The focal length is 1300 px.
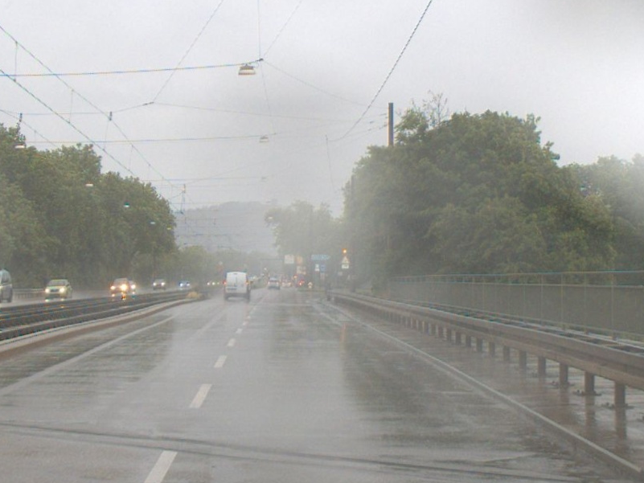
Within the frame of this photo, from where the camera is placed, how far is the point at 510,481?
975cm

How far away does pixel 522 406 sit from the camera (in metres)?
14.4

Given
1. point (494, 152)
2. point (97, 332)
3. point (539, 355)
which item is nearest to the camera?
point (539, 355)

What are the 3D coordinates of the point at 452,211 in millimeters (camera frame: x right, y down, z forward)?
(7027, -1508, 69975)

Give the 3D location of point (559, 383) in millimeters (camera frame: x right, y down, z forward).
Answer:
(2952, 1692, 16183)

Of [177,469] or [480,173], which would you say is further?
[480,173]

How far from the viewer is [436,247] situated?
6974 centimetres

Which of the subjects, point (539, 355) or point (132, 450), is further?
point (539, 355)

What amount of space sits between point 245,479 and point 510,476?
2.02m

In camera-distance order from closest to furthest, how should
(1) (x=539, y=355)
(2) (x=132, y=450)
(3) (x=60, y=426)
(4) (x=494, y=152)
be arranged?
1. (2) (x=132, y=450)
2. (3) (x=60, y=426)
3. (1) (x=539, y=355)
4. (4) (x=494, y=152)

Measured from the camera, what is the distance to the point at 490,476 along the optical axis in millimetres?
9930

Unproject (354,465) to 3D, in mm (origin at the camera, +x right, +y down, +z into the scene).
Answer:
(260, 1722, 10424)

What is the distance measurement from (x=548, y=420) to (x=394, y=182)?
61921mm

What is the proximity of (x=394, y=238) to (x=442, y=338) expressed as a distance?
159ft

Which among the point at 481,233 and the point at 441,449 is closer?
the point at 441,449

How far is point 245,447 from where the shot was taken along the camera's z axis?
36.9 feet

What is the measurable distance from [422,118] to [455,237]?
422 inches

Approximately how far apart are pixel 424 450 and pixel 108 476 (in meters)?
2.86

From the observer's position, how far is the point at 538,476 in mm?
9926

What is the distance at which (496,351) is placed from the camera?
21610 millimetres

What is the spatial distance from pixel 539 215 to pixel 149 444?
60865 millimetres

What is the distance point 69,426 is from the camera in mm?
12887

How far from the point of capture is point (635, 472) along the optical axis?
9803 millimetres
